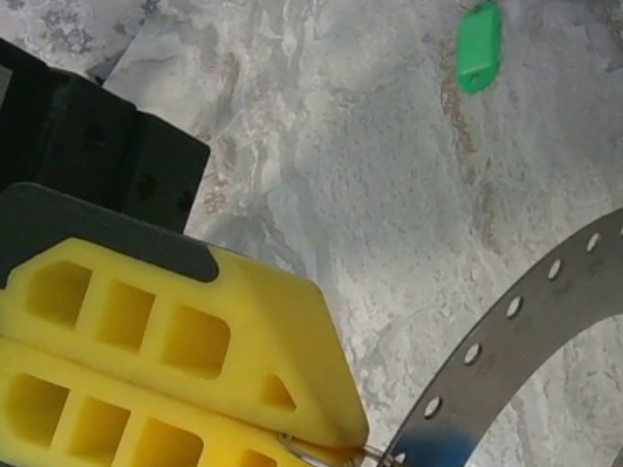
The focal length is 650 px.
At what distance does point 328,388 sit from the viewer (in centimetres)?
10.7

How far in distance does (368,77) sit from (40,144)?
250mm

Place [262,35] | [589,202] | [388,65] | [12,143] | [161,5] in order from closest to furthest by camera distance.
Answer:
[12,143] < [589,202] < [388,65] < [262,35] < [161,5]

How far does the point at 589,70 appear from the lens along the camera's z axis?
275mm

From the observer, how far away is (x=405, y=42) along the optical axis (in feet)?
1.172

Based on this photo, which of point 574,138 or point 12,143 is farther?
point 574,138

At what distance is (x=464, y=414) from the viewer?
12.1cm

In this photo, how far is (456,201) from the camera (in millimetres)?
300

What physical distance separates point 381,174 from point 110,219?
24.0cm

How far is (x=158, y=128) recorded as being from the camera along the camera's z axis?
161 millimetres

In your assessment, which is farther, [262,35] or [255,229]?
[262,35]

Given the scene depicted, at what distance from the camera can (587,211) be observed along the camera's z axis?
10.01 inches

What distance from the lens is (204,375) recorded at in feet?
0.347

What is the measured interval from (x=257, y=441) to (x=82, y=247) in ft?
0.141

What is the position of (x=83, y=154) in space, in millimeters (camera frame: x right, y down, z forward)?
(-51, -17, 150)

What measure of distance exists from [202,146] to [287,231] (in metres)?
0.202

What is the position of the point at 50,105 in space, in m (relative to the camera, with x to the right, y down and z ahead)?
(-0.056, -0.027, 0.147)

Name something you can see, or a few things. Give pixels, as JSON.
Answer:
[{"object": "keyring", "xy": [539, 322]}]
